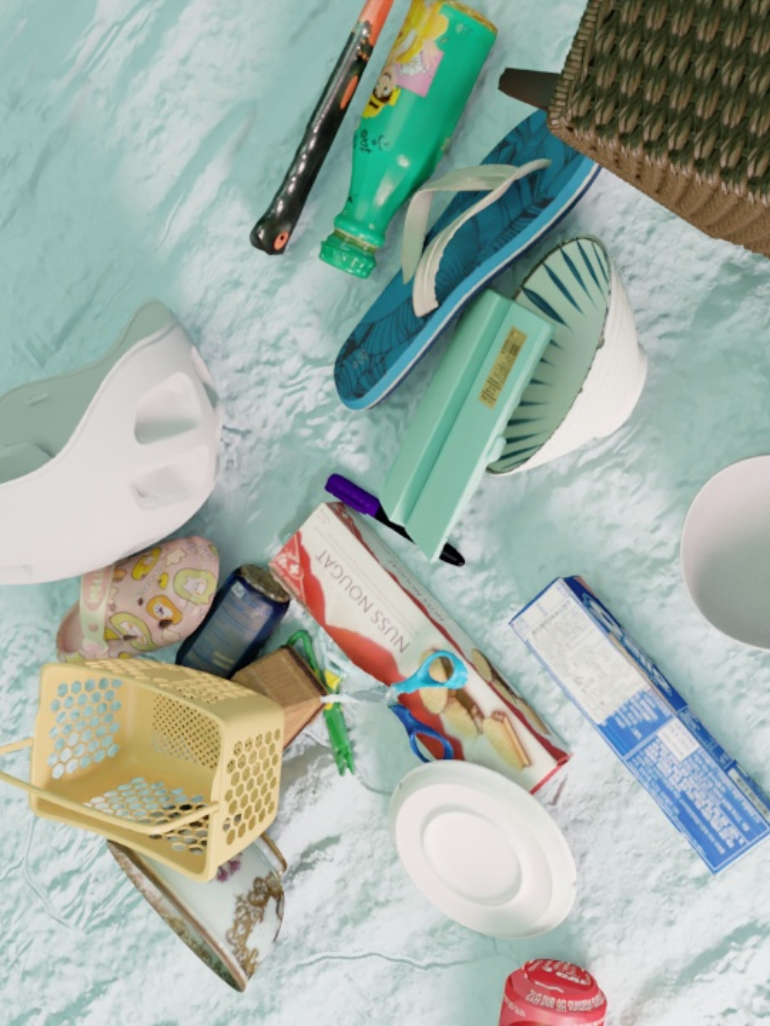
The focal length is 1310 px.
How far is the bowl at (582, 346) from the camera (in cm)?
91.3
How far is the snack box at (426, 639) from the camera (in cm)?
100.3
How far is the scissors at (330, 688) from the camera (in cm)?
105.2
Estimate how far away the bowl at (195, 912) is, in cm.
104.5
